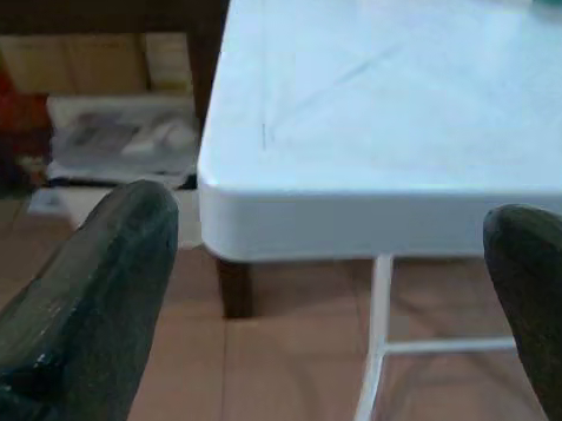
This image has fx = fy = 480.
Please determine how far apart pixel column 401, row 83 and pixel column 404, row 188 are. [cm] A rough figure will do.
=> 10 cm.
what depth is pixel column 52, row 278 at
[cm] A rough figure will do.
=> 7 cm.
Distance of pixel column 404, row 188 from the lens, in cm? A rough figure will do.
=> 20 cm.
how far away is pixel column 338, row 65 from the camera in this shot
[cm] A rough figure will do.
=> 29 cm.
